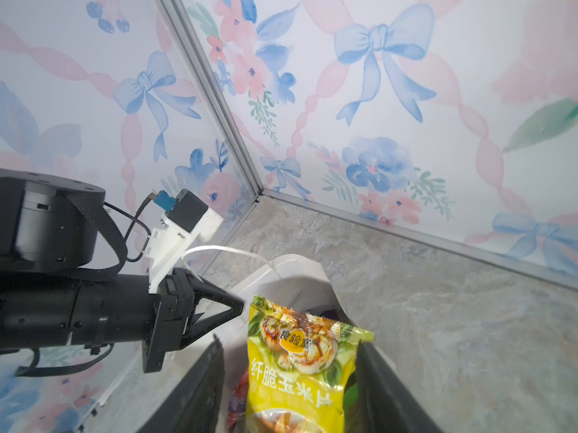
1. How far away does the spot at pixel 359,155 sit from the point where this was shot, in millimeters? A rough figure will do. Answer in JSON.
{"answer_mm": 524}
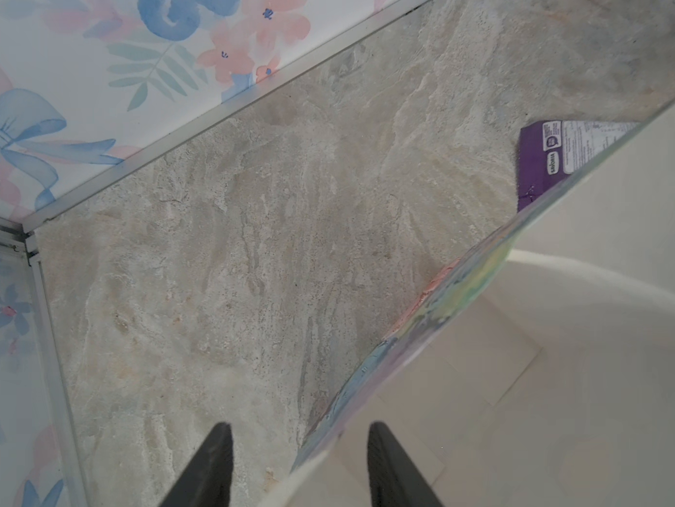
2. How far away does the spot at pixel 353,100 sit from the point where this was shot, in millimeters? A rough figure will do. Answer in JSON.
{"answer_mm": 403}
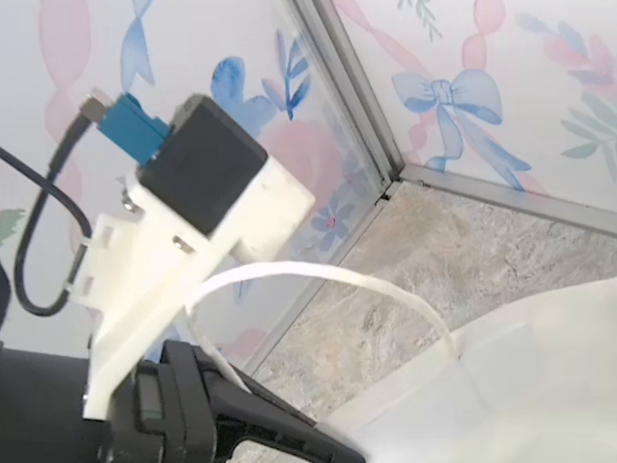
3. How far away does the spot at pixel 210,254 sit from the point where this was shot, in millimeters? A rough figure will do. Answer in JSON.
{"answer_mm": 189}
